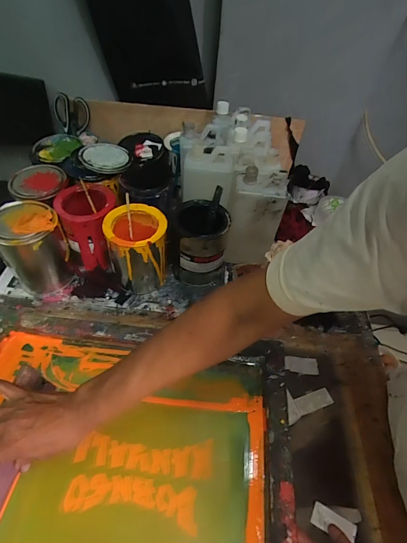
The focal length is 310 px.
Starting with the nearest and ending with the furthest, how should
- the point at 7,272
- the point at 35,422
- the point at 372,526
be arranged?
the point at 35,422
the point at 372,526
the point at 7,272

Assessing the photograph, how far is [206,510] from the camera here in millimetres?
402

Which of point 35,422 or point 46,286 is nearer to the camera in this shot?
point 35,422

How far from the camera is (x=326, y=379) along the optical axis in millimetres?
538

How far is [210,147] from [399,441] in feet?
1.95

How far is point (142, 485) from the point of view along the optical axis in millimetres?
415

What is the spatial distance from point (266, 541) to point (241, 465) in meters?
0.09

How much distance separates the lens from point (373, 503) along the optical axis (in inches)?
16.65

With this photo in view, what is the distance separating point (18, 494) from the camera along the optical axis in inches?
15.96

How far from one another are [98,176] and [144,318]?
29.1cm

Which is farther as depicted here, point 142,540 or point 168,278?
point 168,278

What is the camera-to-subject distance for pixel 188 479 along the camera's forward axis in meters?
0.42

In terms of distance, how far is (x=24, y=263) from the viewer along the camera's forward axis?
546 millimetres

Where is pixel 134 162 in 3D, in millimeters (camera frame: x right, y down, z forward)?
(-143, -226, 637)

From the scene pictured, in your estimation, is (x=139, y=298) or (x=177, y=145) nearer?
(x=139, y=298)

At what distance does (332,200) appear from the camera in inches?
31.61

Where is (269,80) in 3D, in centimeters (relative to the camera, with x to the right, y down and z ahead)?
(17.0, -49.2, 79.3)

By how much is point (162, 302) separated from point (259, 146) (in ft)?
1.24

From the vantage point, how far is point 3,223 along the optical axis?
50.8 centimetres

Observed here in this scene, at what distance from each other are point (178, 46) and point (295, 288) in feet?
1.66

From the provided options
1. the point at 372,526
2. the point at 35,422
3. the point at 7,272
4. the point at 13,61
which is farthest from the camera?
the point at 13,61

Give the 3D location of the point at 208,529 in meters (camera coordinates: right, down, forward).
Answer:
(0.006, 0.327, 0.390)

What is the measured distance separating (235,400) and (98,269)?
366 mm
